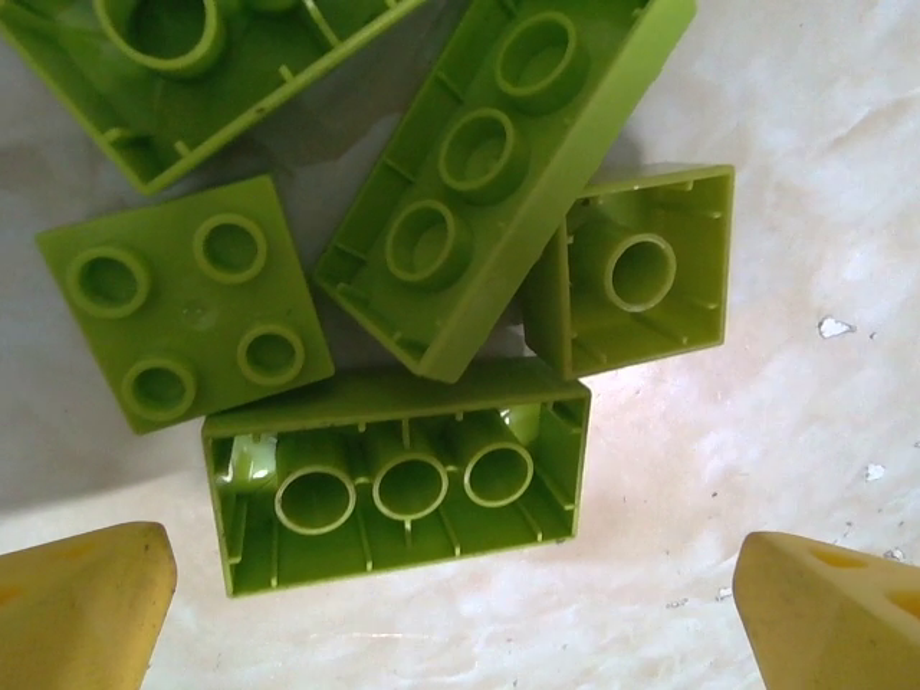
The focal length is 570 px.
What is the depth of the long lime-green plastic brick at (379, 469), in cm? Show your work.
True span ≈ 6.2 cm
Edge pixels: (211, 497), (584, 435)
Span in the image = √((584 − 211)² + (497 − 435)²) = 378 px
Depth = focal length × true span ÷ span in the image = 570 × 6.2 ÷ 378 = 9.3 cm
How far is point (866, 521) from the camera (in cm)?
16.9
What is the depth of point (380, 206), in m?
0.10
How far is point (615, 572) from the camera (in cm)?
14.8
